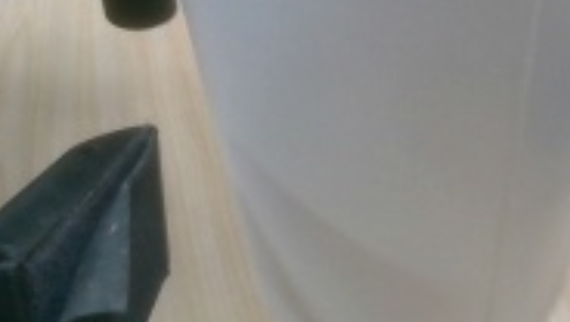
the point at (240, 60) distance to camera (m) = 0.10
the cup at (404, 54) distance from viewpoint (m) = 0.08
the point at (345, 47) distance from viewpoint (m) = 0.08
camera-nearest of the point at (97, 35) and the point at (23, 308) = point at (23, 308)
the point at (367, 75) vs the point at (233, 264) farther = point at (233, 264)
measured depth of the point at (69, 227) (m) = 0.07
